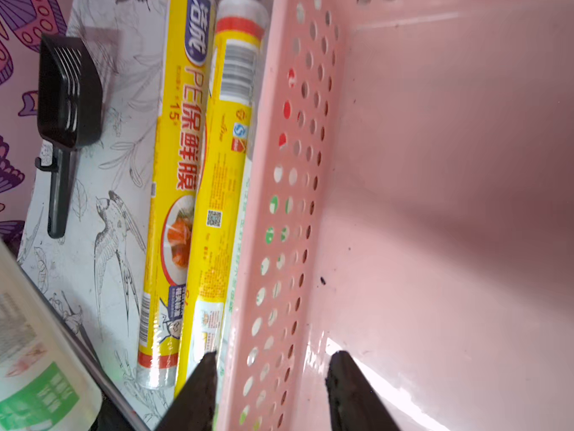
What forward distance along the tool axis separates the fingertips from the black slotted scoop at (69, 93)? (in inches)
10.7 in
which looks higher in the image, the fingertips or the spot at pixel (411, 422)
the fingertips
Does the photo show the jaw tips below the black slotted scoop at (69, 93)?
yes
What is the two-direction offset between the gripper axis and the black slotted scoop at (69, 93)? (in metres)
0.231 m to the left; 0.051 m up
